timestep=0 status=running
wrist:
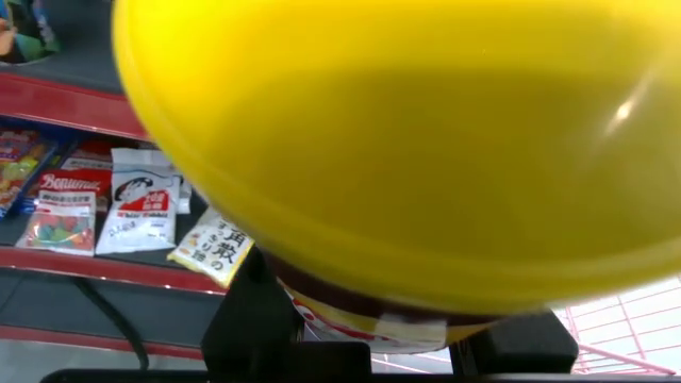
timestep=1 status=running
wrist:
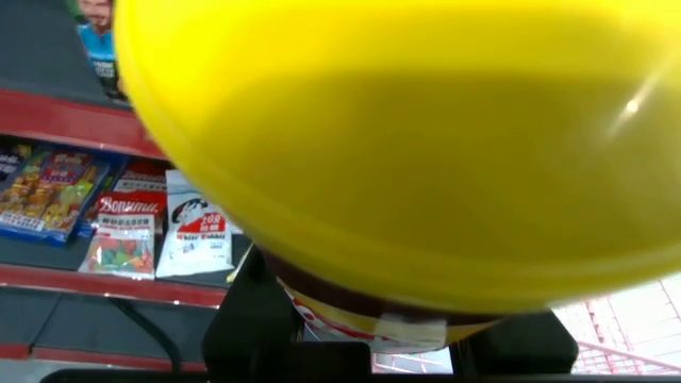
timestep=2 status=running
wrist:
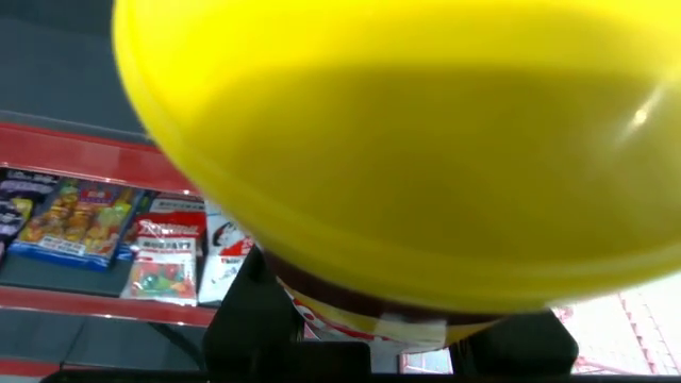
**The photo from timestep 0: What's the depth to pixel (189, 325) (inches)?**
37.9 inches

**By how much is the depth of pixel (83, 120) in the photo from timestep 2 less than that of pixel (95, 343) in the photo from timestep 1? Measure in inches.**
23.3 inches

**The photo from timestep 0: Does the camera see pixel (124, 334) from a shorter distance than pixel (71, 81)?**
no

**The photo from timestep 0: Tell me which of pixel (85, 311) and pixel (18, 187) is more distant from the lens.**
pixel (85, 311)

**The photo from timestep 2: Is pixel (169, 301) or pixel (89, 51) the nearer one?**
pixel (89, 51)

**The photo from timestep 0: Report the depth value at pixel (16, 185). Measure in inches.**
26.1 inches

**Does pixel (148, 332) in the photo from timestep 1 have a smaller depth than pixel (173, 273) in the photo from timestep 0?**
no

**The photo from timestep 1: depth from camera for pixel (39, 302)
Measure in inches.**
36.3 inches

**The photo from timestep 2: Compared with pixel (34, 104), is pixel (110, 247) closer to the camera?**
no

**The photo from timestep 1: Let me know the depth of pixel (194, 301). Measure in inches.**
25.7 inches

